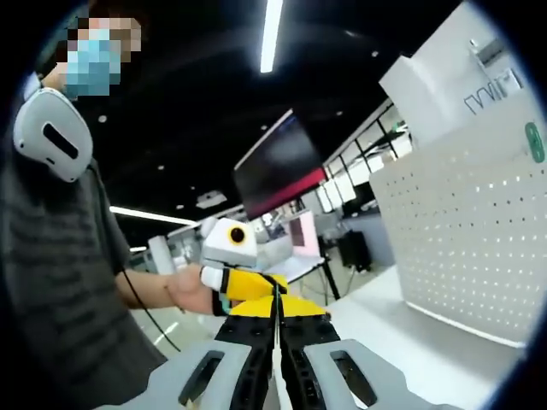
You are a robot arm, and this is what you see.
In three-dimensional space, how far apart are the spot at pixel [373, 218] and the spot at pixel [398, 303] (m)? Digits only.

2.04

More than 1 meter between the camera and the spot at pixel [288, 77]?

Yes.

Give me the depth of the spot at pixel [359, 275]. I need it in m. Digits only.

2.27

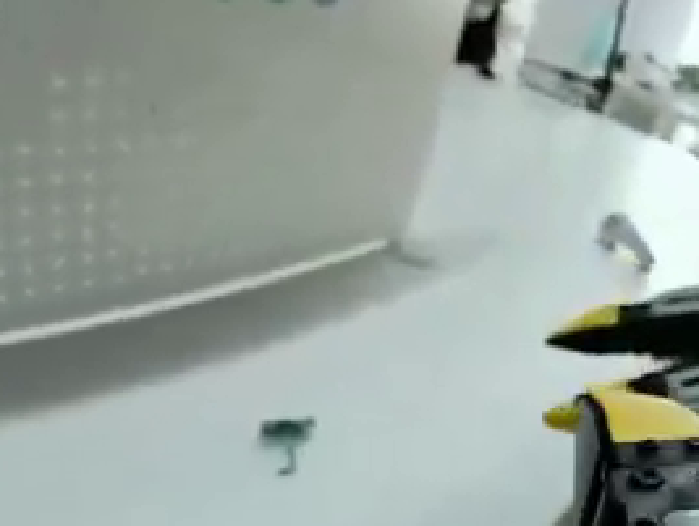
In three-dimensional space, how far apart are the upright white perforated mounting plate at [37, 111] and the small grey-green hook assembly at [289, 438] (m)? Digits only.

0.31

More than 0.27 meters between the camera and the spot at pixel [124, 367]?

Yes.

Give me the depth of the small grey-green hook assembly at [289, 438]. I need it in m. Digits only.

0.43

